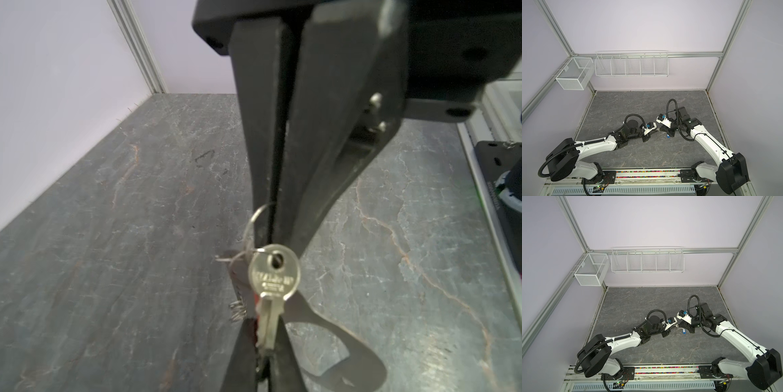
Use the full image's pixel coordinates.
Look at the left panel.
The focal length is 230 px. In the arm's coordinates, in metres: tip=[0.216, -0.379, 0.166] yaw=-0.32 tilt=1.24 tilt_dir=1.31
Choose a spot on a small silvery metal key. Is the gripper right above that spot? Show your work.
Small silvery metal key: at (274, 278)
Going straight down, the gripper lands at: (285, 390)
Offset right in the image ≈ 0.011 m, ignoring height (the point only appears left of the landing spot because of the viewpoint)
Offset up in the image ≈ 0.008 m
Image right, in the arm's axes = (cos(yaw), sin(yaw)) = (cos(-0.32), sin(-0.32)) = (0.949, -0.315)
Image up, in the arm's axes = (-sin(yaw), cos(yaw)) = (0.315, 0.949)
Move = offset right · image right + offset up · image up = 0.011 · (0.949, -0.315) + 0.008 · (0.315, 0.949) = (0.013, 0.004) m
Goal = tip + move = (0.216, -0.379) + (0.013, 0.004) = (0.229, -0.375) m
Distance to move = √(0.013² + 0.004²) = 0.014 m
Lined up (within 0.02 m)? 0.014 < 0.02, so yes
